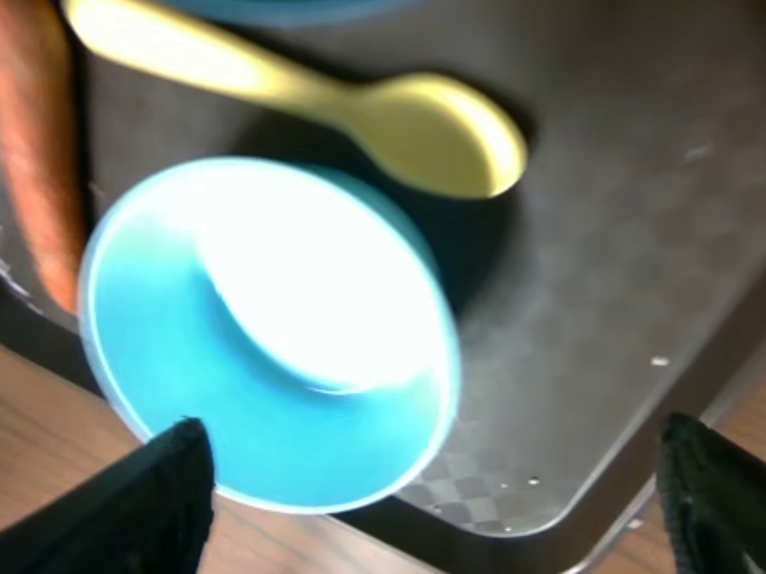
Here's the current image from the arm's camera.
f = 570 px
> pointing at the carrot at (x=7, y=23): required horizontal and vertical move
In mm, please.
Go 129 mm left and 65 mm up.
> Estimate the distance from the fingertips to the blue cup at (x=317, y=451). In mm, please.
approx 115 mm
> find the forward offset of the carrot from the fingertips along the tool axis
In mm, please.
Around 115 mm to go.
